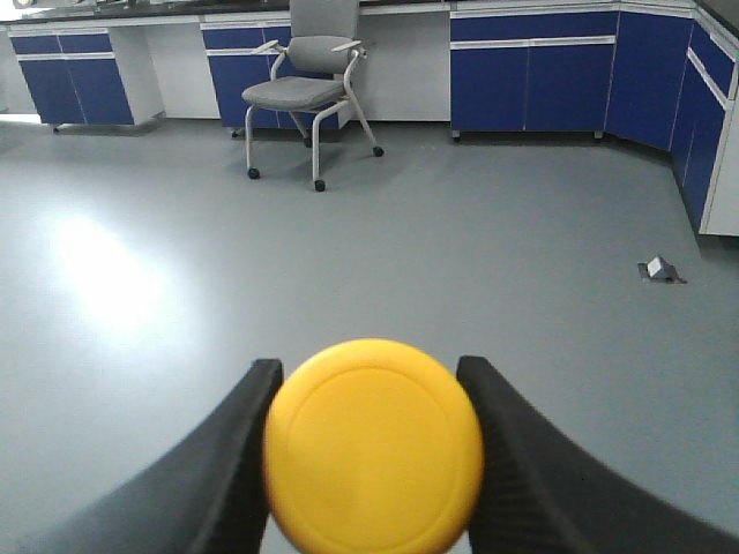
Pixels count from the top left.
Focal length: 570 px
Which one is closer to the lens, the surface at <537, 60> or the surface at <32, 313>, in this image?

The surface at <32, 313>

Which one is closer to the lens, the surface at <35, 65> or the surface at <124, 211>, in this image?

The surface at <124, 211>

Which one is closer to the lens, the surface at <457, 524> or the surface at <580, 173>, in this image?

The surface at <457, 524>

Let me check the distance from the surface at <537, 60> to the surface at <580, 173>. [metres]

0.63 meters

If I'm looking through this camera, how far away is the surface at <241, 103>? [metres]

3.48 meters

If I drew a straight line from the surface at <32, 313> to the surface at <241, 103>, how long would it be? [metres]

1.86 meters

